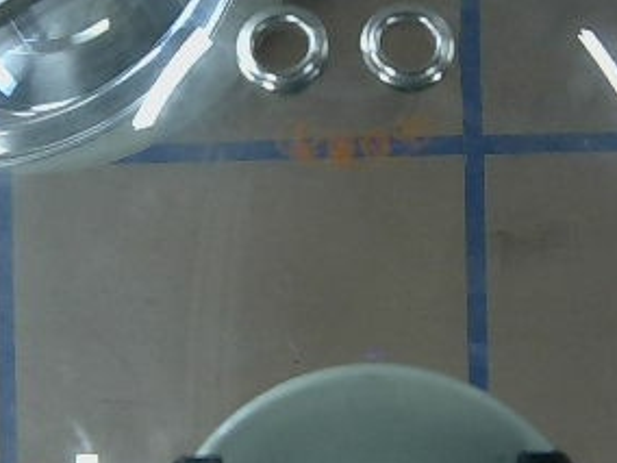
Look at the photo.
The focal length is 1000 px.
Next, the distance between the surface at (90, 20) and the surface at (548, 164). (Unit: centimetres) 31.8
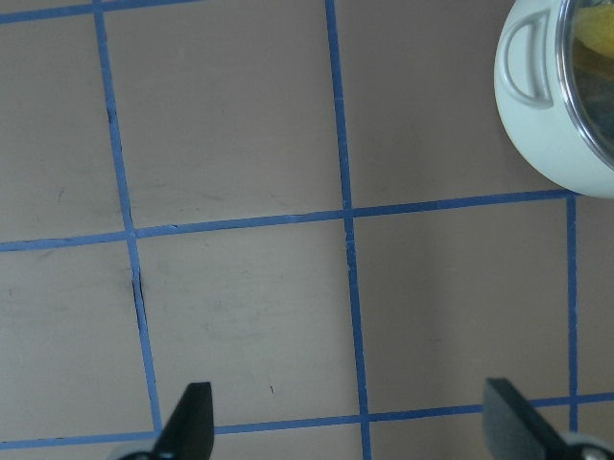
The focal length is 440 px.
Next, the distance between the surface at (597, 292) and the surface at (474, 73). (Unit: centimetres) 27.7
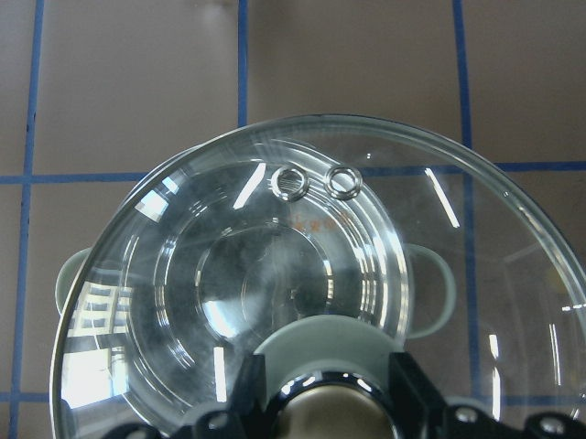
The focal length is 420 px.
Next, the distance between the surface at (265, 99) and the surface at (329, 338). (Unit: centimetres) 34.5
